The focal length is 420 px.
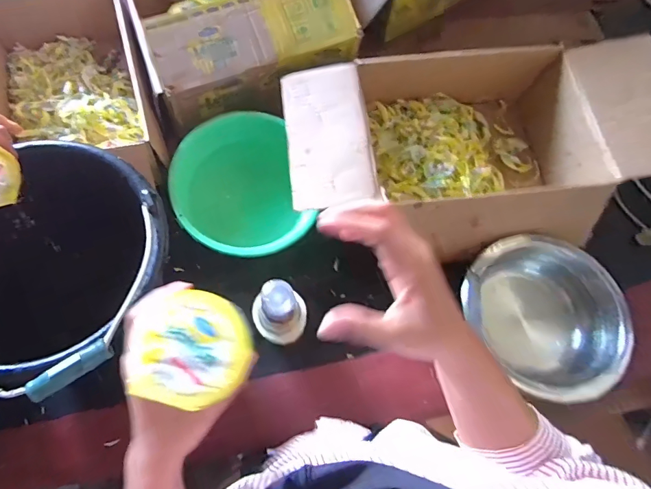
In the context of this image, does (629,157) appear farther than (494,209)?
Yes

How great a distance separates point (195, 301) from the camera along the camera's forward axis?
26.8 centimetres

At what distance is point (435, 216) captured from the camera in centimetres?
61.3

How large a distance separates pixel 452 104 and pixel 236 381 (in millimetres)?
663

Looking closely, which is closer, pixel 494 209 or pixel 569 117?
pixel 494 209

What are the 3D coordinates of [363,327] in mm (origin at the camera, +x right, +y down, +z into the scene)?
(23, 54, 272)

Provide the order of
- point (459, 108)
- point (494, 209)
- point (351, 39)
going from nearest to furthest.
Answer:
point (494, 209)
point (351, 39)
point (459, 108)

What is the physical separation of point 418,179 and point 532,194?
0.546 feet

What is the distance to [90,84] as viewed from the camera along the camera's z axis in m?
0.677

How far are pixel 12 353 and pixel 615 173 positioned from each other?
841 millimetres

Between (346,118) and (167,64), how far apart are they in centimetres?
28.3

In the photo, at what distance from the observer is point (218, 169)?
25.95 inches

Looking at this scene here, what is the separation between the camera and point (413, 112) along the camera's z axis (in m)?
0.736

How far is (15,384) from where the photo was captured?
13.06 inches

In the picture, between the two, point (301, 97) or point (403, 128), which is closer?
point (301, 97)

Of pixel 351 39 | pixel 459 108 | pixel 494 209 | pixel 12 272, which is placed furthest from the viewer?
pixel 459 108

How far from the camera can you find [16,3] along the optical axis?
0.661 metres

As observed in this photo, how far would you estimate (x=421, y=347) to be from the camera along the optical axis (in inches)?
11.40

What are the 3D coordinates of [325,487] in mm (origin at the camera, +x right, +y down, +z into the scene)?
(-1, 144, 248)

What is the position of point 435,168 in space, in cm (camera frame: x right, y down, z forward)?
(16.9, -12.0, 69.9)

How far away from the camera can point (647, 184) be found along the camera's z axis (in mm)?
805

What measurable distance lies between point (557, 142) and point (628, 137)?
89mm
